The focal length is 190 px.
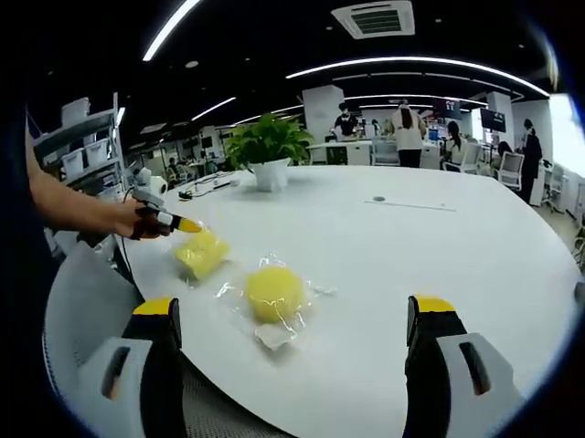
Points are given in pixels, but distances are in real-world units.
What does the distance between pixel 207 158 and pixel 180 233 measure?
522.3 centimetres

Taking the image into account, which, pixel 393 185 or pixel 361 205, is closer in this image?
pixel 361 205

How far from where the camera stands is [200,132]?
5120 millimetres

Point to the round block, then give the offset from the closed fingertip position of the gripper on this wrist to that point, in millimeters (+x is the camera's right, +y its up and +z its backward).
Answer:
(274,294), offset (-35, -42, -95)

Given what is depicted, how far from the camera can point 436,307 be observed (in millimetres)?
73

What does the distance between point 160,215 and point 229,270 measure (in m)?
0.183

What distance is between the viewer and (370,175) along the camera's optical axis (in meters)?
0.838

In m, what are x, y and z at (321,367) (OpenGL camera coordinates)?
(0.029, -0.163, -0.157)

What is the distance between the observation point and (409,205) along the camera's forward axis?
1.584ft

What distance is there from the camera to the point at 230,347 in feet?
0.625

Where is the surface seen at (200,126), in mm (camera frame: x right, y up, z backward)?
(-2917, 2799, -5055)

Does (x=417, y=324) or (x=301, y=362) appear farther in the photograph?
(x=301, y=362)

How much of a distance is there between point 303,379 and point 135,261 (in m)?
0.533

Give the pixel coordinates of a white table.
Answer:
[475, 246]

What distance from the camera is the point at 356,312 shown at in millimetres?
219

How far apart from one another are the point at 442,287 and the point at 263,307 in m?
0.261

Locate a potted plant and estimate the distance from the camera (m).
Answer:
[268,151], 0.724 m

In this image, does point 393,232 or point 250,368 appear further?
point 393,232

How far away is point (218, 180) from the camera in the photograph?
1331 mm

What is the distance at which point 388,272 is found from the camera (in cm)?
27.5
